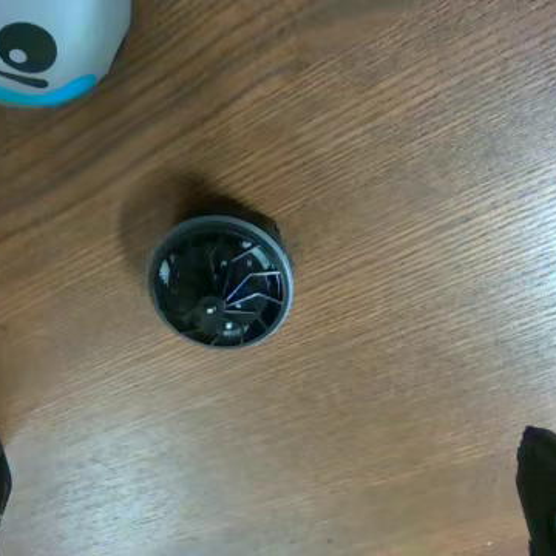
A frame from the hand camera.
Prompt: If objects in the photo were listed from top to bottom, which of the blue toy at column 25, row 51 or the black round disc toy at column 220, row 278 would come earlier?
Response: the blue toy

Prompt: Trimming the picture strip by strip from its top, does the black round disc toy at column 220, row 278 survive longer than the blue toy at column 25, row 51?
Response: yes

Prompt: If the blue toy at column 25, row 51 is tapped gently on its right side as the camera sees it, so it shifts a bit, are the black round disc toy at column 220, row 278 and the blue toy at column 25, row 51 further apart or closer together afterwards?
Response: further apart

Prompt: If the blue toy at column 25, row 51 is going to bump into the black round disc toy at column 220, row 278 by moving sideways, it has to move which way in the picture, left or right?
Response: right

